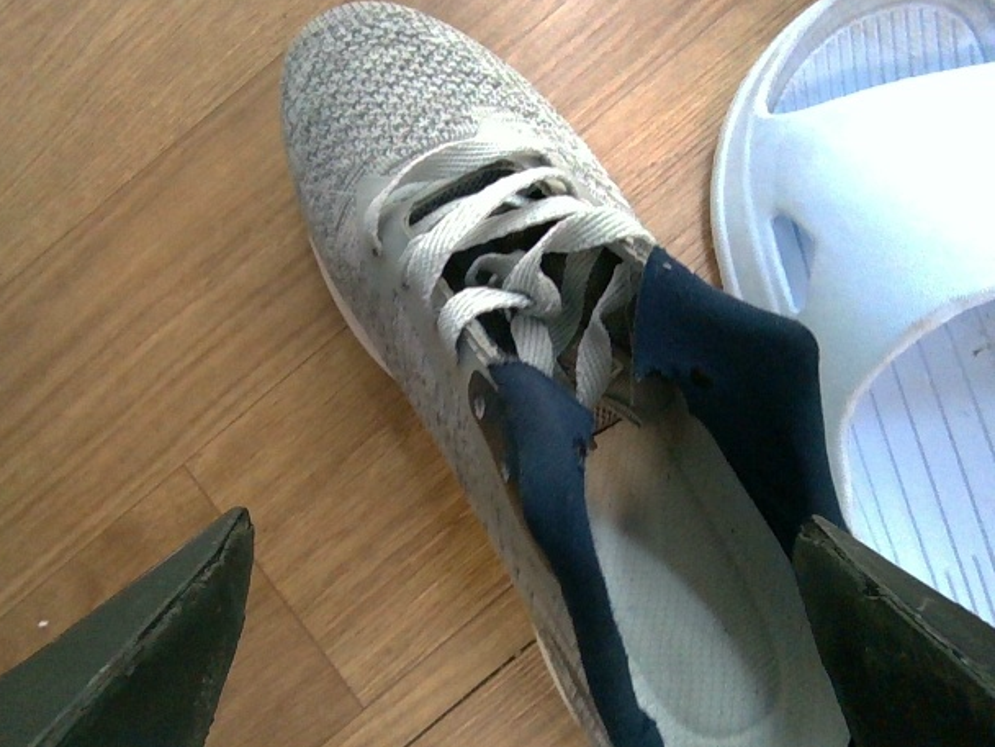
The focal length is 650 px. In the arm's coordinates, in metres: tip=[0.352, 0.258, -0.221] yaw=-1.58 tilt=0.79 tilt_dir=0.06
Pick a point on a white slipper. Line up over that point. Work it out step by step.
White slipper: at (819, 248)
Where the gripper would land: (522, 534)
Offset right in the image: about 0.080 m
Offset up in the image: about 0.078 m
Image right, in the arm's axes = (cos(yaw), sin(yaw)) = (cos(-1.58), sin(-1.58)) = (-0.009, -1.000)
Image up, in the arm's axes = (-sin(yaw), cos(yaw)) = (1.000, -0.009)
Move = offset right * image right + offset up * image up = 0.080 * (-0.009, -1.000) + 0.078 * (1.000, -0.009) = (0.077, -0.081) m
Goal = tip + move = (0.352, 0.258) + (0.077, -0.081) = (0.429, 0.177) m
Distance to move = sqrt(0.077^2 + (-0.081)^2) = 0.112 m
Lined up before the move (within 0.02 m)? 0.112 >= 0.02, so no
